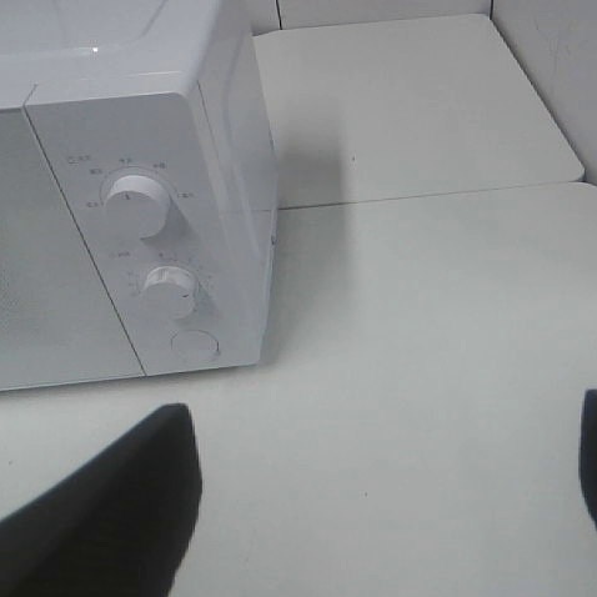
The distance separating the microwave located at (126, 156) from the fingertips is 32.0 cm.
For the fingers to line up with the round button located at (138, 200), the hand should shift 14.3 cm left.
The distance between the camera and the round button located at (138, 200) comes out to 38.8 cm.
